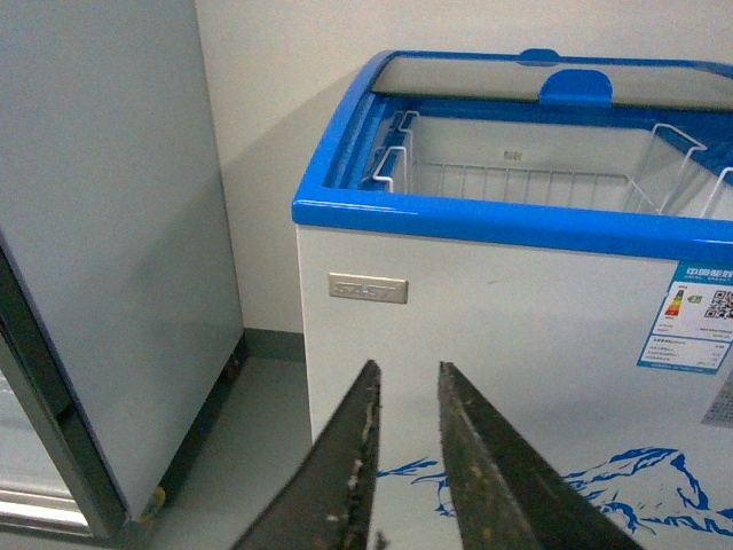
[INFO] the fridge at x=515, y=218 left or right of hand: Right.
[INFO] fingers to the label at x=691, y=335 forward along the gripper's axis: 23cm.
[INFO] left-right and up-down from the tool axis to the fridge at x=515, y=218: Right 11cm, then down 7cm.
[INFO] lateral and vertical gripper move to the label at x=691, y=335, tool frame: Right 26cm, then down 16cm.
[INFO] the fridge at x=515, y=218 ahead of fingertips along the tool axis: 25cm.
